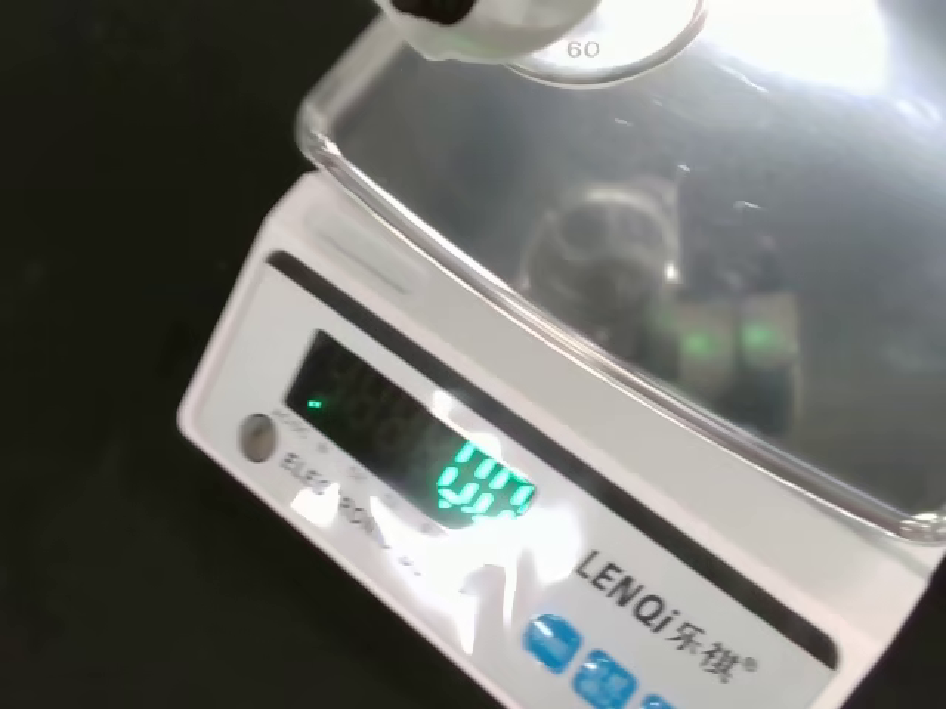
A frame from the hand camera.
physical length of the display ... 7.2 centimetres
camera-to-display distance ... 24.5 centimetres
